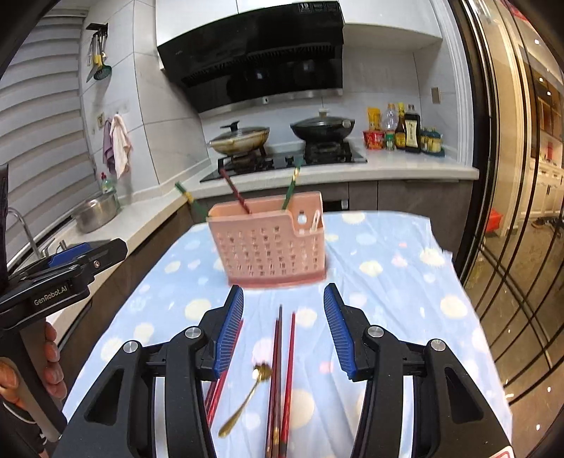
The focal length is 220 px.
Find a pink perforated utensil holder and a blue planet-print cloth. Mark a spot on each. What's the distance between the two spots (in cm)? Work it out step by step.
Pink perforated utensil holder: pixel (271, 247), depth ≈ 34.3 cm
Blue planet-print cloth: pixel (388, 267), depth ≈ 37.7 cm
Offset across the image ≈ 22.2 cm
Depth offset = 37.7 - 34.3 = 3.4 cm
Distance = sqrt(offset across the image^2 + depth offset^2) = sqrt(22.2^2 + 3.4^2) = 22.5 cm
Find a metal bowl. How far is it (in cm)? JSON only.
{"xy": [97, 210], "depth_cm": 69.5}
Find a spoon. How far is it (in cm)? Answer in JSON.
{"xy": [263, 371], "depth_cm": 24.2}
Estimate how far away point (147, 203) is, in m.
0.841
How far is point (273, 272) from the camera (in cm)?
37.4
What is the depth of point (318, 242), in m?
0.345
